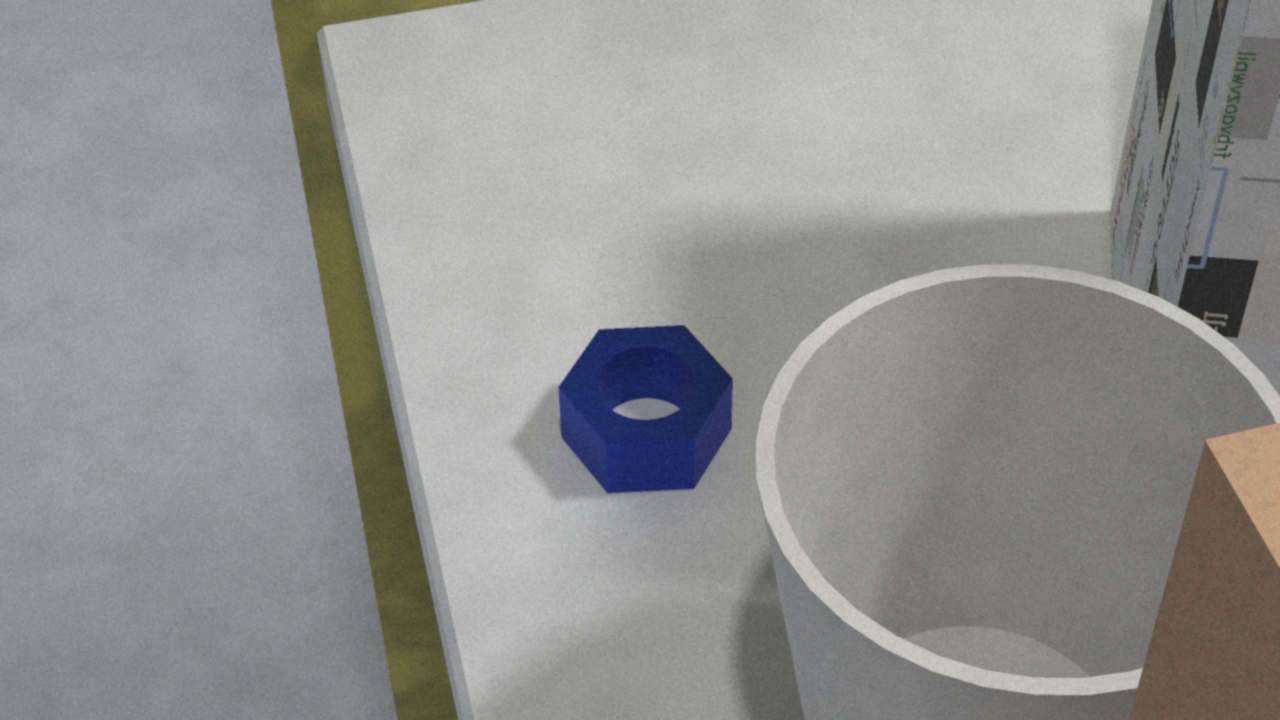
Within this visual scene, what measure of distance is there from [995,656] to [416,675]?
0.39m

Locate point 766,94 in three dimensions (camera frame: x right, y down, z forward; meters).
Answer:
(0.032, -0.066, 0.555)

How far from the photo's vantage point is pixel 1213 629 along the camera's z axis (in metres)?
0.20

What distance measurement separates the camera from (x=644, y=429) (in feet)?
1.51

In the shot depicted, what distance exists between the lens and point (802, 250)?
518mm

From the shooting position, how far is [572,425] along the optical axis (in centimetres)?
47.1

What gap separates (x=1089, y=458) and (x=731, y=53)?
195 mm

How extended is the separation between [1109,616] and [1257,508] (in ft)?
0.79

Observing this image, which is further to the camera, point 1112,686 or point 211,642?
point 211,642

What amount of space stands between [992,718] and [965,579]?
0.10 m

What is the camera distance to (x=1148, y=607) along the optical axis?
1.347 ft

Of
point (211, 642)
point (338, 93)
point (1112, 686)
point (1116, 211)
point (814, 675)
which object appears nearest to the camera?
point (1112, 686)

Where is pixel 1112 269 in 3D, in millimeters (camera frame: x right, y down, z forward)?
(109, -21, 513)

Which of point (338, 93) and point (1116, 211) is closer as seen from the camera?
point (1116, 211)

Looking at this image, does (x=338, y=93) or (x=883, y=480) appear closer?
(x=883, y=480)

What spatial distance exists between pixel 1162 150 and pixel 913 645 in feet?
0.50

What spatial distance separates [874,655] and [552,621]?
0.12 metres

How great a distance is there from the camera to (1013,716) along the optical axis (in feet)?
1.10

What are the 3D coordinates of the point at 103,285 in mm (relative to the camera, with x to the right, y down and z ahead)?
(-400, -56, 1656)

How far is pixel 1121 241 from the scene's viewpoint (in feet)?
1.64

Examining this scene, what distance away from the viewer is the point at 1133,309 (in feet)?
1.26

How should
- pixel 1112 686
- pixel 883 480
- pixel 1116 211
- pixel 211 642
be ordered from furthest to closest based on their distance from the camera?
pixel 211 642 → pixel 1116 211 → pixel 883 480 → pixel 1112 686

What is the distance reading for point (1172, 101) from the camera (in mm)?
436
